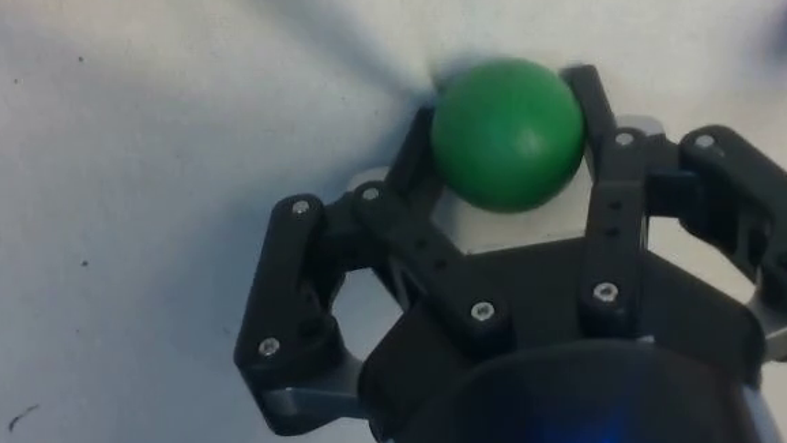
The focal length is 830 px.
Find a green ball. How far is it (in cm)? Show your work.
Pixel: (507, 135)
Endpoints: (432, 135), (583, 135)
Size in pixels = 583 - 432 = 151 px
Real size ~ 4.0 cm
Distance = focal length * real size / size in pixels = 830 * 4.0 / 151 = 22.0 cm
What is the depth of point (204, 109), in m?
0.237
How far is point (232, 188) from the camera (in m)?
0.254
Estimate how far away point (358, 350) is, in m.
0.304
